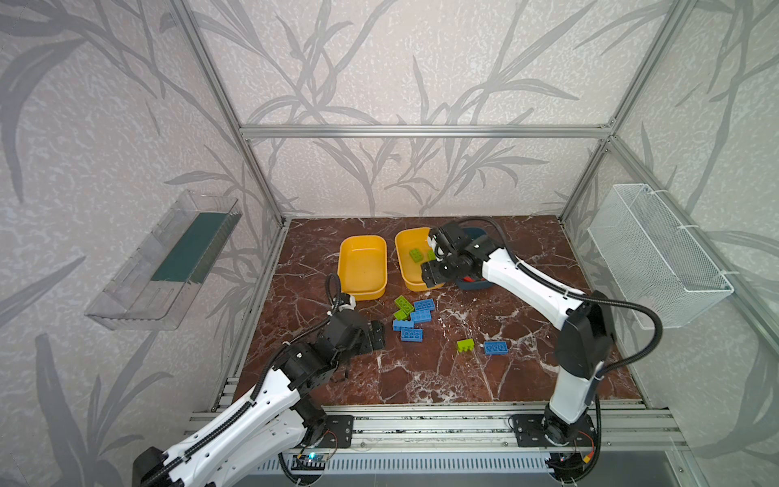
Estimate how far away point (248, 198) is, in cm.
105.6
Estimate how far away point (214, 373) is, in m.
0.873
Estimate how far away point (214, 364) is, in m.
0.872
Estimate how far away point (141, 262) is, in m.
0.632
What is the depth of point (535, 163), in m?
1.089
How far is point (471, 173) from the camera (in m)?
1.119
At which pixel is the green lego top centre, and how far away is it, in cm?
(405, 307), 95.3 cm
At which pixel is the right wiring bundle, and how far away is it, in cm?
(567, 466), 73.5 cm
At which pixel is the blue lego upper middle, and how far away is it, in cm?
(419, 315), 93.9 cm
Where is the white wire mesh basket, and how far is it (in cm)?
(676, 285), 61.3 cm
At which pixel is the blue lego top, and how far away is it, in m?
(421, 305), 0.955 m
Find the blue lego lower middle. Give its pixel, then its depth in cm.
(407, 334), 90.1 cm
